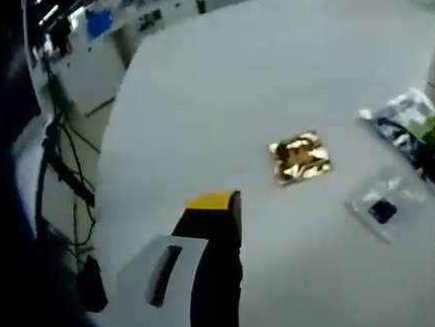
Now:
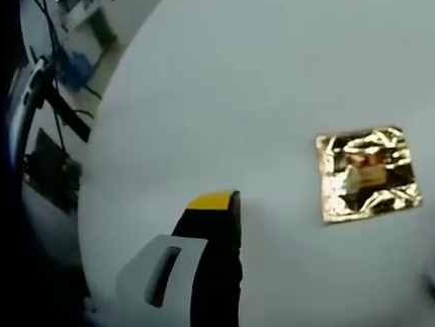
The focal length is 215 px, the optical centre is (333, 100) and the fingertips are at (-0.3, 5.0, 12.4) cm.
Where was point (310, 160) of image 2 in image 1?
[264, 159]
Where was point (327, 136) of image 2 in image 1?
[274, 143]
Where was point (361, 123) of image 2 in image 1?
[293, 133]
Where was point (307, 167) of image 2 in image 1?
[265, 162]
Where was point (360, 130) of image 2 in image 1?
[292, 136]
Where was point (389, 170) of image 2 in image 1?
[313, 155]
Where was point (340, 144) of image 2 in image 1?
[282, 146]
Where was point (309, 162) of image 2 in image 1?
[263, 160]
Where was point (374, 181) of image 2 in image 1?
[305, 161]
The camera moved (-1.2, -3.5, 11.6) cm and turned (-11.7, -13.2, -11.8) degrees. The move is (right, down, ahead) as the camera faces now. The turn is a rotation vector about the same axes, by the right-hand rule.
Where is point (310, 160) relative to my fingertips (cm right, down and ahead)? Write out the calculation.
Same point in image 1: (264, 159)
Lens distortion: small
Without the rotation = (264, 159) rotated by (11.7, 13.2, 11.8) degrees = (311, 103)
Disparity in y = 103 - 160 = -57 px
Pixels from centre = 103 - 100 = 3 px
Depth = (focal length * move down - pixels from centre * move ahead) / disparity = (215 * (-3.5) - 3 * 11.6) / (-57) = (-752.5 - 34.8) / (-57) = -787.3 / (-57) = 13.8 cm
Right of the camera: about -1.5 cm
Down from the camera: about 4.0 cm
From the fingertips = (right, down, depth) - fingertips = (-1.5, 4.0, 13.8) - (-0.3, 5.0, 12.4) = (-1.2, -1.0, 1.4) cm
Between the fingers? maybe
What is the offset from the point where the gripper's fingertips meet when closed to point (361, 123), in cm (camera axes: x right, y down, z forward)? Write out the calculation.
Same point in image 1: (293, 133)
Lens distortion: small
Without the rotation = (293, 133) rotated by (11.7, 13.2, 11.8) degrees = (342, 85)
Disparity in y = 85 - 123 = -38 px
Pixels from centre = 85 - 100 = -15 px
Depth = (focal length * move down - pixels from centre * move ahead) / disparity = (215 * (-3.5) - (-15) * 11.6) / (-38) = (-752.5 - (-174)) / (-38) = -578.5 / (-38) = 15.2 cm
Right of the camera = (x - centre x) * depth / focal length = (361 - 333) * 15.2 / 215 = 2.0 cm
Down from the camera = (y - centre y) * depth / focal length = (123 - 100) * 15.2 / 215 = 1.6 cm
From the fingertips = (right, down, depth) - fingertips = (2.0, 1.6, 15.2) - (-0.3, 5.0, 12.4) = (2.3, -3.4, 2.8) cm
Between the fingers? no
